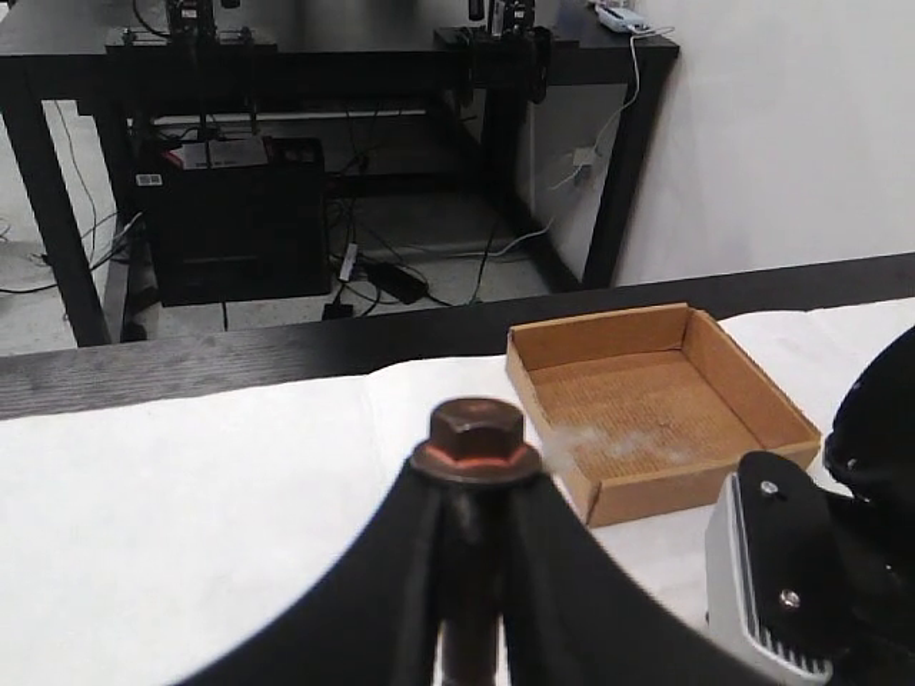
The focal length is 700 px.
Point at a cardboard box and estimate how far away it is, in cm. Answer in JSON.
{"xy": [698, 486], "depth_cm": 42.9}
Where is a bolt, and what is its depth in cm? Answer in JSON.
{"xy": [483, 429], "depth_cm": 10.8}
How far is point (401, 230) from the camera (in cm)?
217.9
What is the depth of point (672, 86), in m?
1.391
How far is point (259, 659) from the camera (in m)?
0.063
